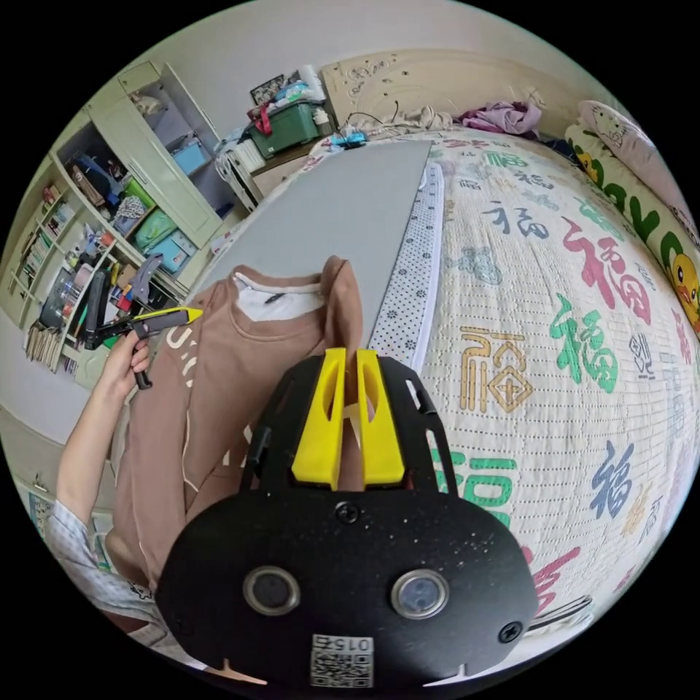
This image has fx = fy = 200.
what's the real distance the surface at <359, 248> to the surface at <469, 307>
258 mm
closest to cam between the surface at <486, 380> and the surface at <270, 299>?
The surface at <486, 380>
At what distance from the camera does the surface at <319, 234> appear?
481 mm
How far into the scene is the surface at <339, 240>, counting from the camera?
440 mm
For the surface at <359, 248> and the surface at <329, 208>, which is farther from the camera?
The surface at <329, 208>
